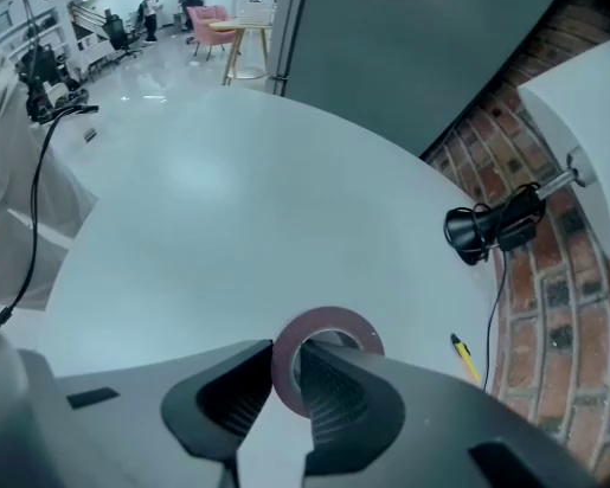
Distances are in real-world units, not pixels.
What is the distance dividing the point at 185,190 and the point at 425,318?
0.29m

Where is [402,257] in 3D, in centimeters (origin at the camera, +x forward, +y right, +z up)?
(19.2, 11.1, -1.5)

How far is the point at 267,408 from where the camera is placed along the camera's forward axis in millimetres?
106

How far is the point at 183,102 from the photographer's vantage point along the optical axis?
20.6 centimetres

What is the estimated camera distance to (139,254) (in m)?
0.12

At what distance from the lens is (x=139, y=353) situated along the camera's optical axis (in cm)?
9.2

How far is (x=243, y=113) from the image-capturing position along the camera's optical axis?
0.22 m

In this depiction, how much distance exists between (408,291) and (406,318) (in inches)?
1.10

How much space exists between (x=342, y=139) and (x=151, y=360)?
34.0 cm

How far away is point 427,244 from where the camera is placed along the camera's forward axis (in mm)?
213

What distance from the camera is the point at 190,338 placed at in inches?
4.34

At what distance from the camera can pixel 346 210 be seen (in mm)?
195

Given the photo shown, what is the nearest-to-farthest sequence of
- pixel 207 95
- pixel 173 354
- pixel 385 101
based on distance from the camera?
pixel 173 354 < pixel 207 95 < pixel 385 101

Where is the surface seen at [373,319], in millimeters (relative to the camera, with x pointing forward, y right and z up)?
(156, 66, -70)

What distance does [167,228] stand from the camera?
13.6 cm

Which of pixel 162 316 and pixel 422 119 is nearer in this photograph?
pixel 162 316

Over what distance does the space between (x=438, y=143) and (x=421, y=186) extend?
43.5 centimetres

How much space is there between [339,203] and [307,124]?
14.2 cm

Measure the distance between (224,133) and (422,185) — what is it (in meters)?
0.30

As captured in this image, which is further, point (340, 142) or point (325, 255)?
point (340, 142)

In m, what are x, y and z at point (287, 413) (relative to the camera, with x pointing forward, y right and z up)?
(0.107, -0.011, -0.134)

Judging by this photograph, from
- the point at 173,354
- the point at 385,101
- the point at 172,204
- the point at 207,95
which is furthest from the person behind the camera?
the point at 385,101
